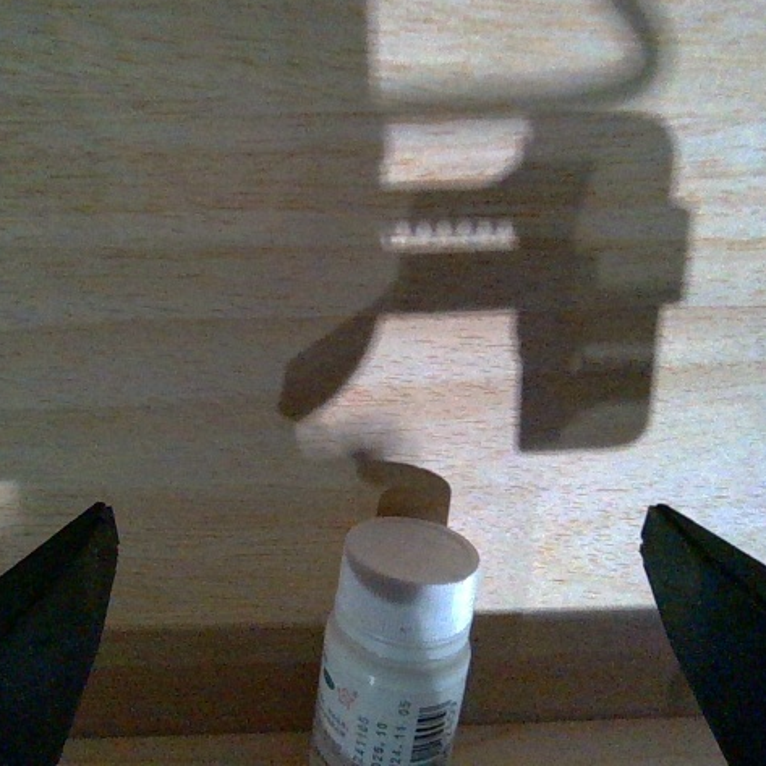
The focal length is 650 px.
Straight-line range from the fingertips to the bottle: 28 mm.
